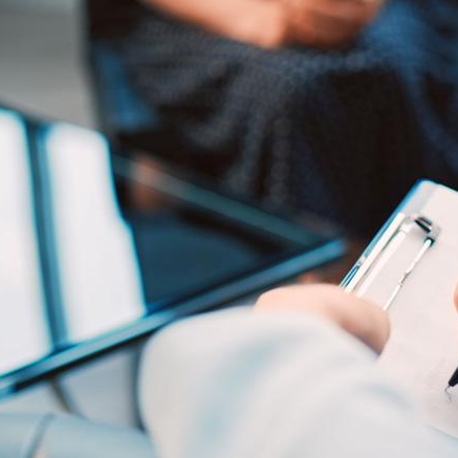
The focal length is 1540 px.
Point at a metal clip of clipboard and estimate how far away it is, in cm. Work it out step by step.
Pixel: (389, 247)
Endpoints: (347, 291), (429, 218)
Size in pixels = sqrt((429 - 347)^2 + (291 - 218)^2) = 110 px
True size: about 6.7 cm
Distance = focal length * true size / size in pixels = 1540 * 6.7 / 110 = 93.8 cm
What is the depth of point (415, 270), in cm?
94.6
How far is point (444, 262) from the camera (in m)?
0.957
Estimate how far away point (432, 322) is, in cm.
92.7
